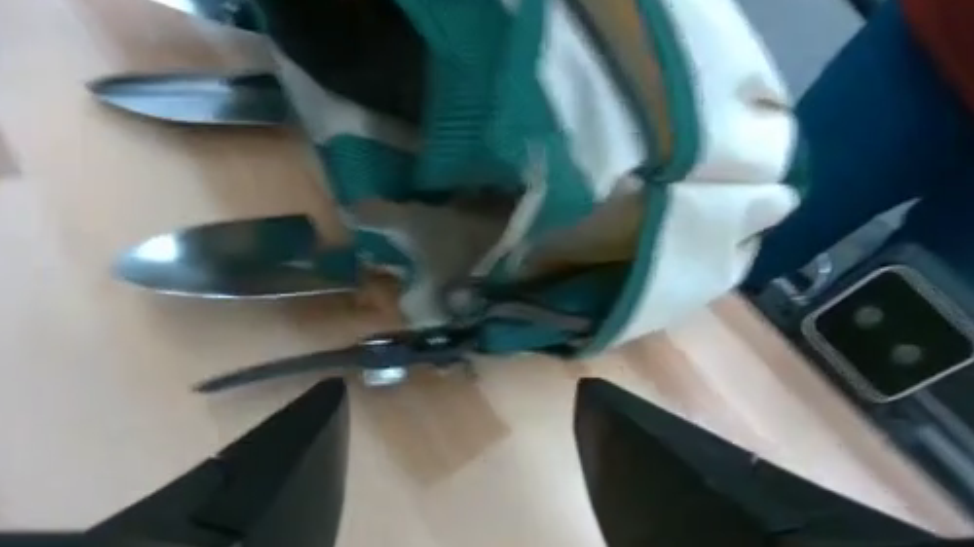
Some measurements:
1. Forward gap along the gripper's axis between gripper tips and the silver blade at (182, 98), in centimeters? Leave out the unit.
15.3
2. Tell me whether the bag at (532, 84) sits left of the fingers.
No
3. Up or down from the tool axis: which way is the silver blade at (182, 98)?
up
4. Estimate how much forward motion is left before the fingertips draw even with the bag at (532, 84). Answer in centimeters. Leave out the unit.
4.2
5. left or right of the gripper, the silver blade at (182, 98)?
left
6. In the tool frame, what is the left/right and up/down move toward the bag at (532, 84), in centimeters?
right by 1.5, then up by 5.3
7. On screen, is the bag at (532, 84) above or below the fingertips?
Above
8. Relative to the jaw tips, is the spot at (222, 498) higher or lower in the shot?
Lower
